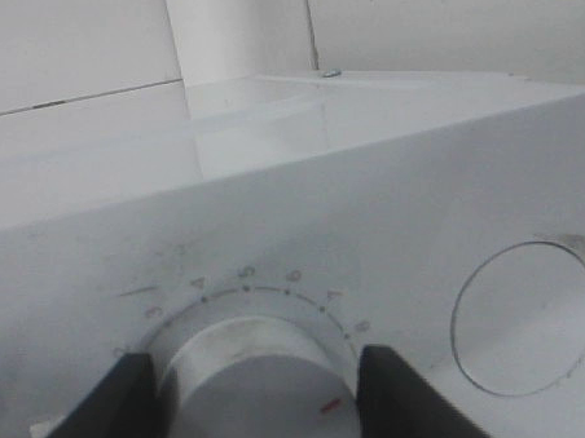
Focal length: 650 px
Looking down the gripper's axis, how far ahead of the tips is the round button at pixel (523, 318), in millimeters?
around 19 millimeters
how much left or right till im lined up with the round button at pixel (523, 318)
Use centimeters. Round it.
6 centimeters right
